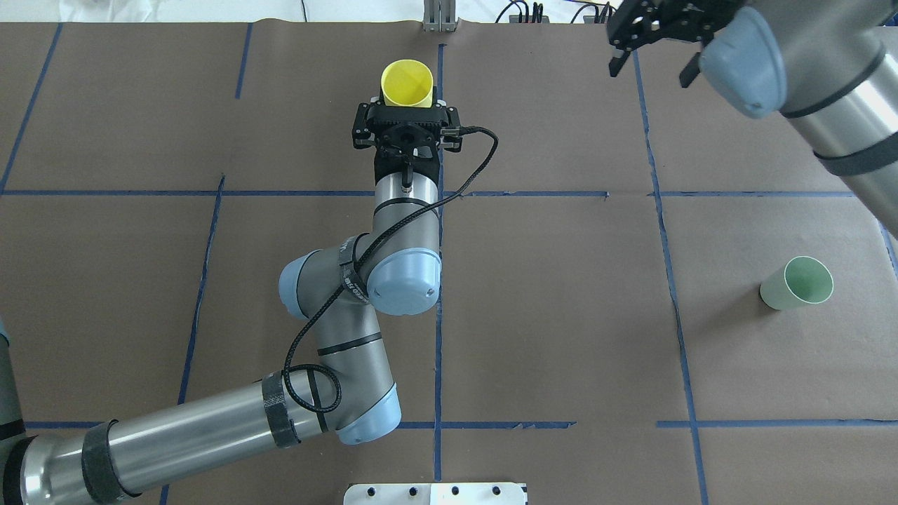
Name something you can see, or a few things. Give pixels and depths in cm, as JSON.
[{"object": "aluminium frame post", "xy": [440, 16], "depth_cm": 99.3}]
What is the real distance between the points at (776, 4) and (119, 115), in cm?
105.6
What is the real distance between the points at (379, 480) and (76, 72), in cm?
98.7
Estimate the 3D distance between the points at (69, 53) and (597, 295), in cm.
114.3
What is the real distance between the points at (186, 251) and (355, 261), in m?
0.489
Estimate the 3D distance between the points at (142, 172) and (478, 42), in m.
0.700
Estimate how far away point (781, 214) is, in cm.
88.7
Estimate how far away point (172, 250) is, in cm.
85.5
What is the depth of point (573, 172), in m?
0.914
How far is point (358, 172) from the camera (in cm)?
91.1
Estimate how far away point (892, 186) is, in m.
0.383
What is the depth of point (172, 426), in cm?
49.1
